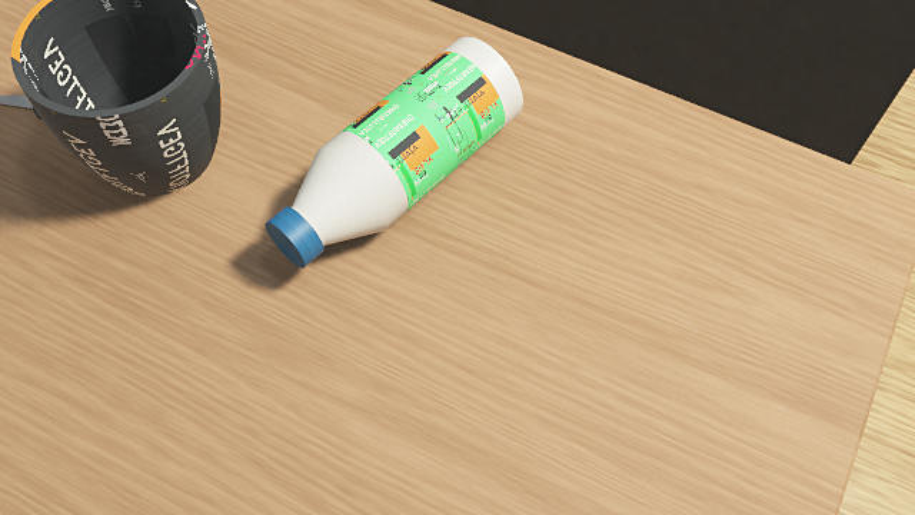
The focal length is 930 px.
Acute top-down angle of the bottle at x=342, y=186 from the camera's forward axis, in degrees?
approximately 42 deg
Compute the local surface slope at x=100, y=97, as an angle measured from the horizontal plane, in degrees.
approximately 75 deg
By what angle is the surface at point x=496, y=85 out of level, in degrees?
approximately 41 deg
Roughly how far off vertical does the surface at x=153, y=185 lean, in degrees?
approximately 17 deg
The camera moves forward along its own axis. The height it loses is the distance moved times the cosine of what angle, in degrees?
approximately 29 deg
